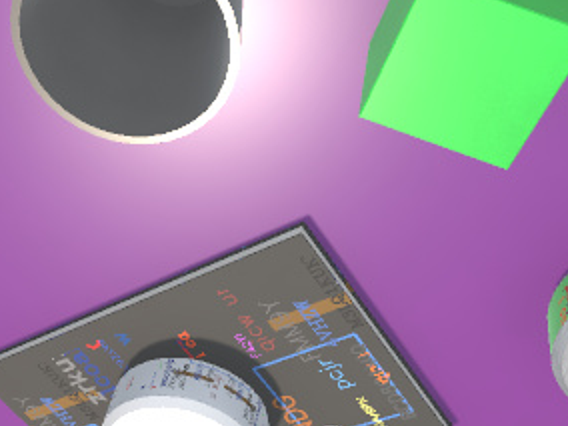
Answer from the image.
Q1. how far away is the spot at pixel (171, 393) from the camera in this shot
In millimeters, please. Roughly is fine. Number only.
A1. 476

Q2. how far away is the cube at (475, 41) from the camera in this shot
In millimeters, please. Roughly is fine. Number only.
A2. 331

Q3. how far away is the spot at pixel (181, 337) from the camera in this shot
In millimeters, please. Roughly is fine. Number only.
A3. 493

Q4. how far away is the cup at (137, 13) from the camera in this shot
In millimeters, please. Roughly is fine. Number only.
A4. 383

